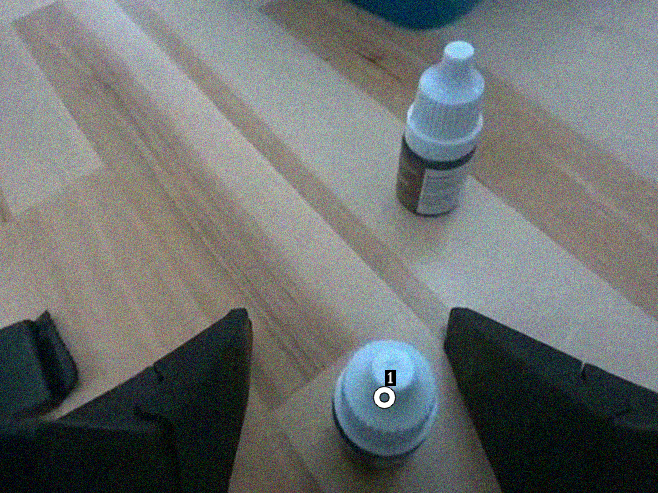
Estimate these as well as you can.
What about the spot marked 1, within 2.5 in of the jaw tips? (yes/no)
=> yes
